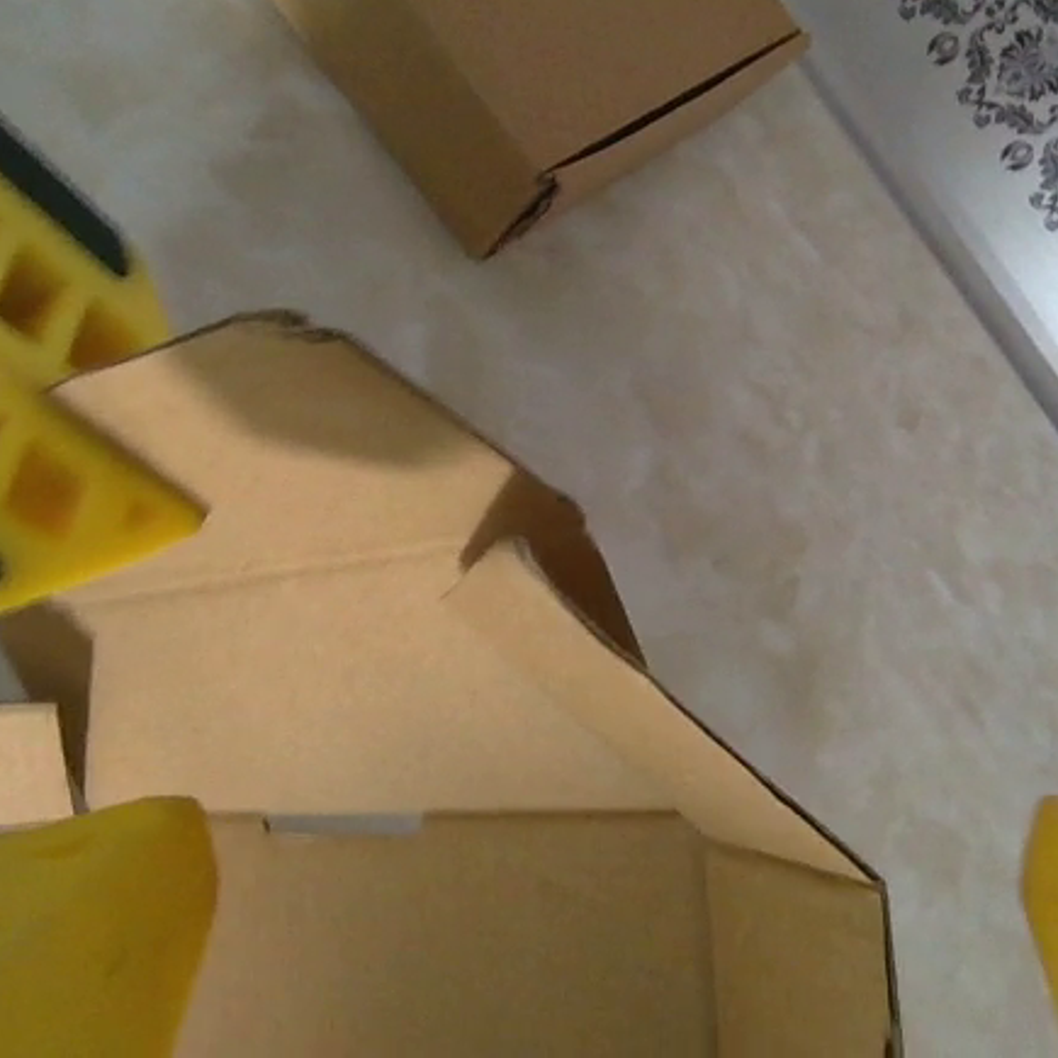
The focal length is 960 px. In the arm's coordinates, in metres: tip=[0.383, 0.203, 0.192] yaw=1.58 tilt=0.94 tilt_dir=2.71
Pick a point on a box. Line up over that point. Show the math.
Box: at (526, 42)
Where the gripper would land: (344, 848)
Offset right in the picture: about 0.039 m
Offset up in the picture: about 0.230 m
Picture right, in the arm's axes = (cos(yaw), sin(yaw)) = (cos(1.58), sin(1.58)) = (-0.009, 1.000)
Picture up, in the arm's axes = (-sin(yaw), cos(yaw)) = (-1.000, -0.009)
Move = offset right * picture right + offset up * picture up = 0.039 * (-0.009, 1.000) + 0.230 * (-1.000, -0.009) = (-0.230, 0.037) m
New position = tip + move = (0.383, 0.203) + (-0.230, 0.037) = (0.153, 0.240) m
Distance to move = sqrt((-0.230)^2 + 0.037^2) = 0.233 m
Lined up before moving (within 0.02 m)? 0.233 >= 0.02, so no
